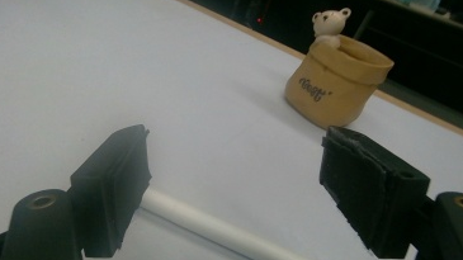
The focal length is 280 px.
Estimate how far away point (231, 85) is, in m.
0.32
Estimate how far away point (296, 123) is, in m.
0.29
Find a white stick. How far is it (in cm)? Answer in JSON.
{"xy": [217, 231], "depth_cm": 15.6}
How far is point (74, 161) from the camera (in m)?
0.18
